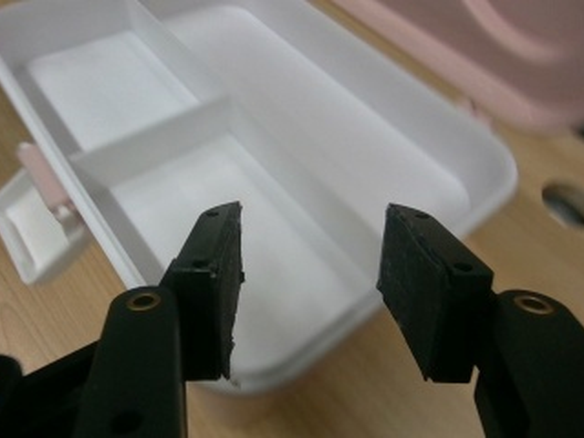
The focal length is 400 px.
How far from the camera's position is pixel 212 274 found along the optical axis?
73 millimetres

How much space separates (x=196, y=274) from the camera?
7.2 cm

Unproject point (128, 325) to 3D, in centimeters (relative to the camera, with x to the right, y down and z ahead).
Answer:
(-2.6, 1.7, 6.3)

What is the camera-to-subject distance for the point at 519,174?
355mm

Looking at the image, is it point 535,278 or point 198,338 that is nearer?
point 198,338

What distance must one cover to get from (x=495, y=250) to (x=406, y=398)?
0.450 feet

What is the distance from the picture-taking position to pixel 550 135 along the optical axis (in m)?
0.389

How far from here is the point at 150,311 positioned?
0.066m

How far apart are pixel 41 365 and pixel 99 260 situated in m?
0.071

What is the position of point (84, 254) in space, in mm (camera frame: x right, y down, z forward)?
(-139, 24, 258)

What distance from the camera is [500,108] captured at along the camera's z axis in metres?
0.399

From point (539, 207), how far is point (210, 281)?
34.3 cm

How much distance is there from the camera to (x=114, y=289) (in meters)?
0.248

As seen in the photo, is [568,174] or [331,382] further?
[568,174]

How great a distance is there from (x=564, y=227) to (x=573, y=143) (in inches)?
4.38

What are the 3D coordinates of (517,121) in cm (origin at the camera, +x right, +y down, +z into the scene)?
(21.9, -9.5, 39.5)

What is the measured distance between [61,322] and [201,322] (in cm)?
20.5

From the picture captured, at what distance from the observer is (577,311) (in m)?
0.285

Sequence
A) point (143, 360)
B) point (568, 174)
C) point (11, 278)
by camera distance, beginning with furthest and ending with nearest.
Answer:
point (568, 174) → point (11, 278) → point (143, 360)

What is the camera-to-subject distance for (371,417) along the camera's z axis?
0.228 m

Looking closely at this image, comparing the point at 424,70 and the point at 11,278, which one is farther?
the point at 424,70

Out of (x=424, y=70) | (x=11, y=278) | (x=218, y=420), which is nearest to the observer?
(x=218, y=420)
